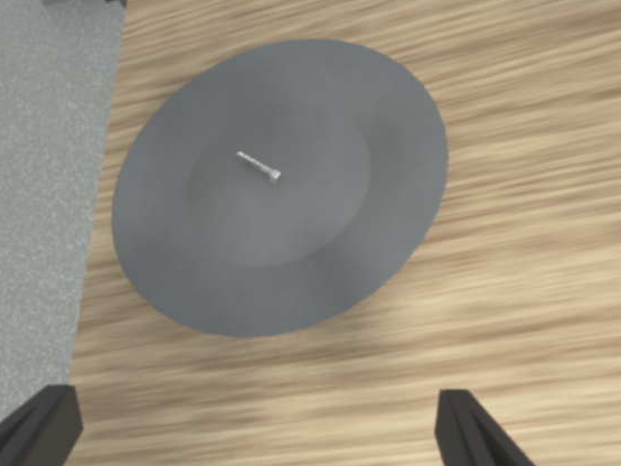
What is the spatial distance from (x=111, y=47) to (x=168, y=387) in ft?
6.973

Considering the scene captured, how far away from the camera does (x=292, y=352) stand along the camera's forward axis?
1.003ft

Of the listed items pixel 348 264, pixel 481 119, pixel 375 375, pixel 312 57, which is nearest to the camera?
pixel 375 375

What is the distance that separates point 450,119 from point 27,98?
2212 millimetres

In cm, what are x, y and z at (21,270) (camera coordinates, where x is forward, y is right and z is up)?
(165.5, -95.7, -12.4)

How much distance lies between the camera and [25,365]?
148.1 cm

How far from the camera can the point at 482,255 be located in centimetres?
30.3

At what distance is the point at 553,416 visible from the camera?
256mm

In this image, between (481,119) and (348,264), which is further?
(481,119)

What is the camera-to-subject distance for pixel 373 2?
1.408ft

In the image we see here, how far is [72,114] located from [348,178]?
6.323ft

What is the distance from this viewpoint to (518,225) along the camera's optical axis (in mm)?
306

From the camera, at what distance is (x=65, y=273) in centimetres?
160.1

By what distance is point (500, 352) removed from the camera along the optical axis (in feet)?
0.905

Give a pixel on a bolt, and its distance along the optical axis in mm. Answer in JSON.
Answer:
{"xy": [262, 168], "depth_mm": 363}

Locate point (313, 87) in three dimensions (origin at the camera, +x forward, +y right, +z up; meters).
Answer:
(0.390, 0.003, 0.114)

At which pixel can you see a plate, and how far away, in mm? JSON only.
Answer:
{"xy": [294, 230], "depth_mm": 340}

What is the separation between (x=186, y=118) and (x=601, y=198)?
0.303 m
